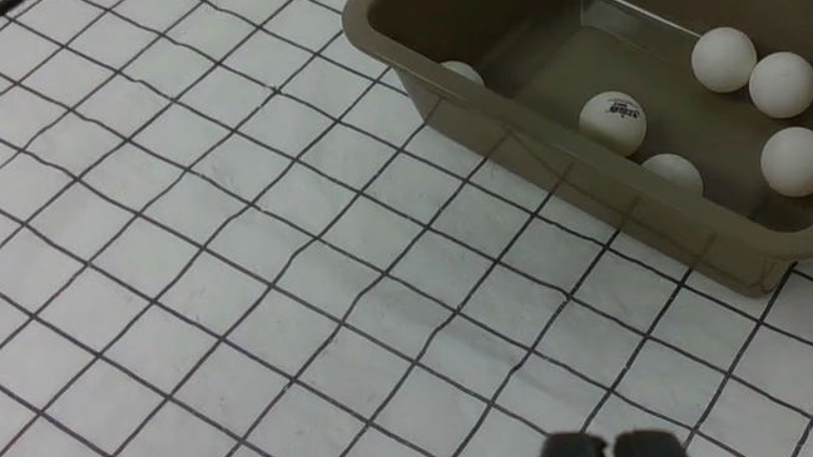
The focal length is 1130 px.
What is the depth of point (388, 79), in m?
0.747
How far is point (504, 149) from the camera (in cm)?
66.5
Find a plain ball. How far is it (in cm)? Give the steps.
Pixel: (796, 157)
Edges: (797, 127), (797, 197)
Span in pixels = 197 - 127 = 70 px
Real span ≈ 4.1 cm
Distance = focal length × real span / span in pixels = 1130 × 4.1 / 70 = 66.2 cm
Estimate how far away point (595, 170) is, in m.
0.574
